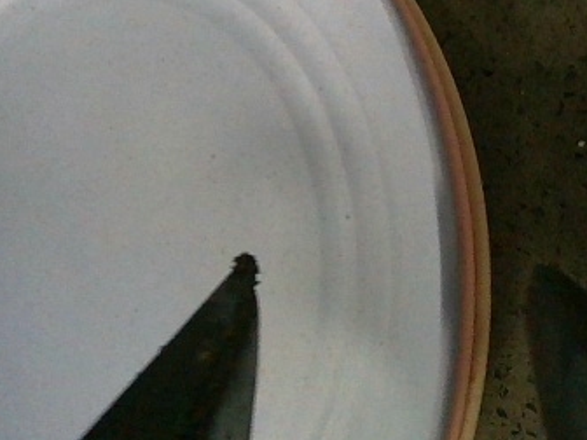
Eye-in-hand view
Forward distance along the tool axis, fingertips to the plate @ (124, 68)?
=> 8.6 centimeters
The plate @ (124, 68) right of the gripper?
=> no
